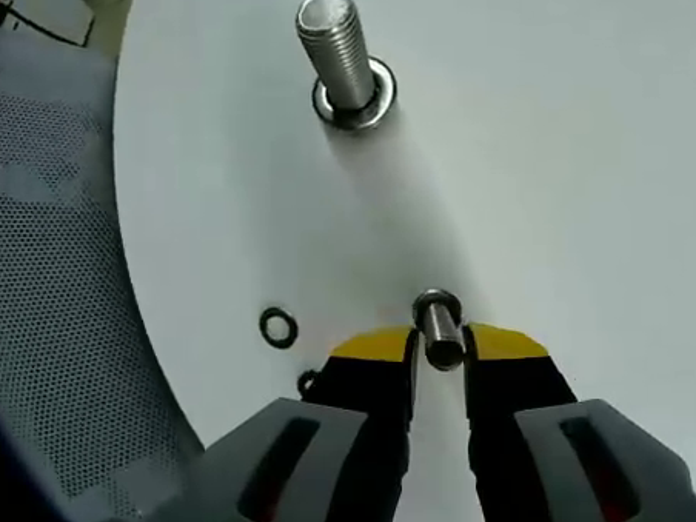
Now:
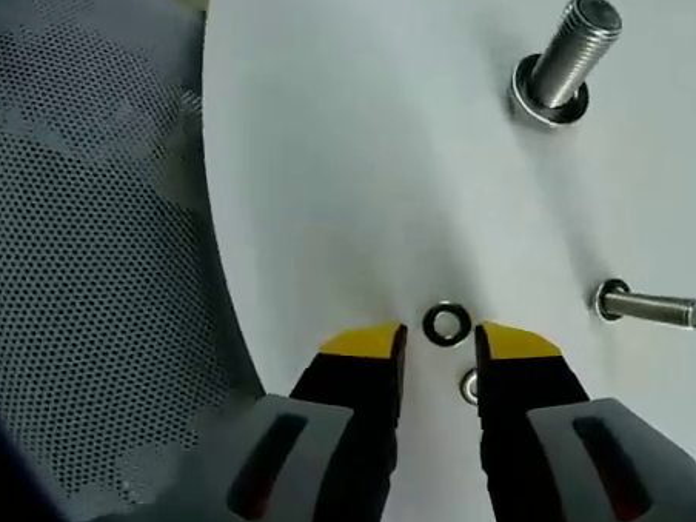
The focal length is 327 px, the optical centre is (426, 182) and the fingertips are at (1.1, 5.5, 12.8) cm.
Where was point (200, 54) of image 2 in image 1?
[112, 99]
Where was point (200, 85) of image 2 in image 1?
[112, 128]
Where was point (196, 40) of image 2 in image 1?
[109, 86]
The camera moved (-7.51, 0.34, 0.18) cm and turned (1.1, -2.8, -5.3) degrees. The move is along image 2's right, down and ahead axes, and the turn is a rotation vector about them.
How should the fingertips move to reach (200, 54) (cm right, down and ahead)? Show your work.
Match in image 1: (112, 99)
Lens distortion: too large to triangulate
Estimated depth ≈ 16.8 cm
Right of the camera ≈ -15.1 cm
Down from the camera ≈ -8.6 cm
From the fingertips = (right, down, depth) − fingertips = (-15.1, -8.6, 16.8) − (1.1, 5.5, 12.8) = (-16.2, -14.1, 4.0) cm
Would closing now pinch that exact spot? no
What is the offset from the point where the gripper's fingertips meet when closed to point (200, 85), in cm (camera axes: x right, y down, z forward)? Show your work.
Match in image 1: (112, 128)
Lens distortion: too large to triangulate
Estimated depth ≈ 16.6 cm
Right of the camera ≈ -14.5 cm
Down from the camera ≈ -6.2 cm
From the fingertips = (right, down, depth) − fingertips = (-14.5, -6.2, 16.6) − (1.1, 5.5, 12.8) = (-15.6, -11.7, 3.8) cm
Would closing now pinch that exact spot? no
